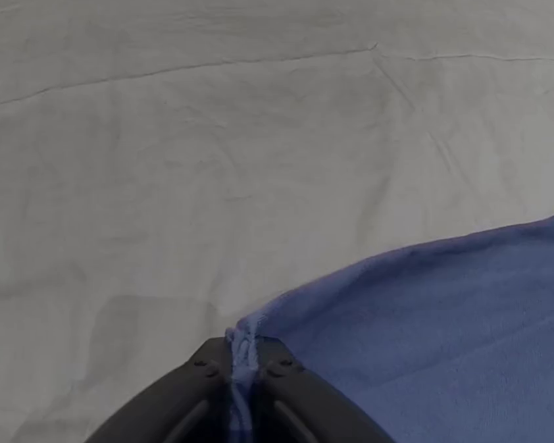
Pixel column 494, row 291 is at a depth of 17.6 cm.
Pixel column 288, row 144 is at a depth of 21.7 cm.
Pixel column 317, row 422 is at a depth of 8.4 cm.
Pixel column 312, row 155 is at a depth of 21.4 cm.
Pixel column 212, row 236 is at a depth of 17.7 cm.
Pixel column 33, row 17 is at a depth of 28.6 cm.
